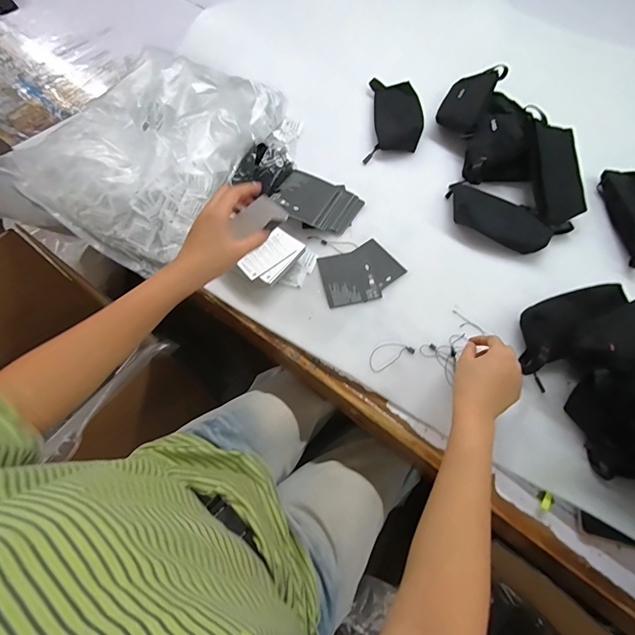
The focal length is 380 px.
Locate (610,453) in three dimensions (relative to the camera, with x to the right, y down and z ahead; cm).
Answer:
(37.8, 17.5, 48.3)

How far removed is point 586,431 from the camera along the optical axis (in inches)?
20.09

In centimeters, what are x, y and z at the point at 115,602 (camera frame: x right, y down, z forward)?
(-11.6, 16.4, 21.6)

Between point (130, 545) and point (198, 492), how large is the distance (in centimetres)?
18.7

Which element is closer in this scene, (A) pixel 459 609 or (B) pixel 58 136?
(A) pixel 459 609

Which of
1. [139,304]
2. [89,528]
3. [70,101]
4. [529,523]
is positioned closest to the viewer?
[89,528]

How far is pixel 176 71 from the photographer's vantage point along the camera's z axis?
2.517ft

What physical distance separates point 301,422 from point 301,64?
995 mm

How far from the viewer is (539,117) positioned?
0.701m

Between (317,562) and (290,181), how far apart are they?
23.60 inches

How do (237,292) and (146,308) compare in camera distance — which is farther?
(237,292)

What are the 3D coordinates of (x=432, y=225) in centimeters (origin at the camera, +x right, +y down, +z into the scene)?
(21.0, -16.9, 68.6)

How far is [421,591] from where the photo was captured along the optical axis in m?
0.309

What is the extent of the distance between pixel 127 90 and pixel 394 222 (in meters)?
0.571

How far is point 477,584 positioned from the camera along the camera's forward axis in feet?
1.004

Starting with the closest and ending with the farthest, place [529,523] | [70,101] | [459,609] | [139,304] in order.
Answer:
[459,609], [139,304], [529,523], [70,101]

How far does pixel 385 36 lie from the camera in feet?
3.612

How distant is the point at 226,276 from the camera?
633 mm

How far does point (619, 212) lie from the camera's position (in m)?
0.694

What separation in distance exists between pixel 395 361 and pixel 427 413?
0.285 ft

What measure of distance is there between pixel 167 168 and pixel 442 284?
49.4 cm

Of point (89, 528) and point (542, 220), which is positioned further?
point (542, 220)

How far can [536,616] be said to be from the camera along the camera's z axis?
757 millimetres
